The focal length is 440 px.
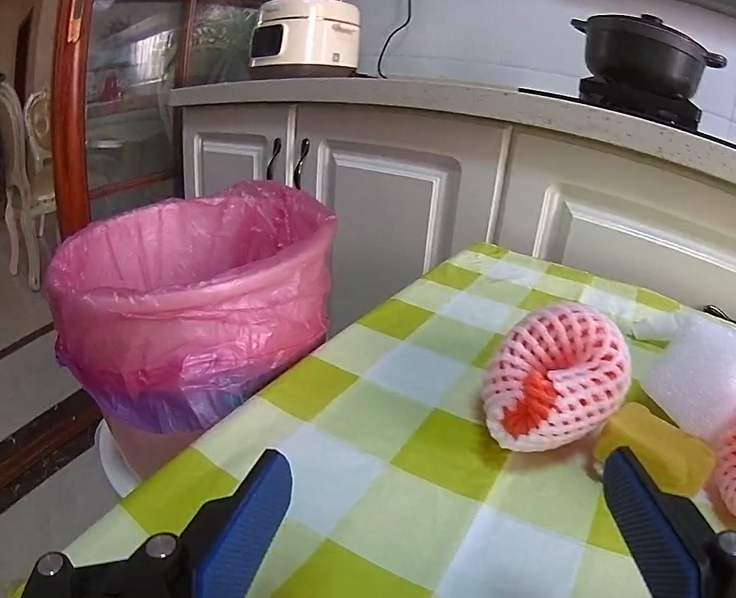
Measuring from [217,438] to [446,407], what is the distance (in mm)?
142

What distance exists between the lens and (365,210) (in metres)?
0.702

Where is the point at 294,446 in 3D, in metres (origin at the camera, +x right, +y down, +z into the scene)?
(-0.043, 0.081, 0.236)

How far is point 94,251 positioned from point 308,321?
221 mm

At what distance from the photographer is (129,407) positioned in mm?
257

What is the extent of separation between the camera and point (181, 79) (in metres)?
1.029

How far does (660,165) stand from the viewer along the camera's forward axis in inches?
16.52

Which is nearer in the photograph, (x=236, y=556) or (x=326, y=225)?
(x=236, y=556)

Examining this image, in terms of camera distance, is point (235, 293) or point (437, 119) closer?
point (235, 293)

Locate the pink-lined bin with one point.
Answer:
[192, 311]

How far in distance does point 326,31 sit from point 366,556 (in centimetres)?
106.1

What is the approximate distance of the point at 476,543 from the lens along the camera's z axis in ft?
0.581

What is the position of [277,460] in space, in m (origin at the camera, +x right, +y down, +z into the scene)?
(-0.025, 0.041, 0.109)

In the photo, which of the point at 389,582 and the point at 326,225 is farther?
the point at 326,225

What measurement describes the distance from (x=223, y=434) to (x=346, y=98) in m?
0.539

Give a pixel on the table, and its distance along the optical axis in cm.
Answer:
[449,555], 17.3 cm

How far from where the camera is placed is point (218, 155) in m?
0.866

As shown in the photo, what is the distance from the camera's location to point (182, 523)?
184 mm

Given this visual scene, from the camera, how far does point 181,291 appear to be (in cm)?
23.5
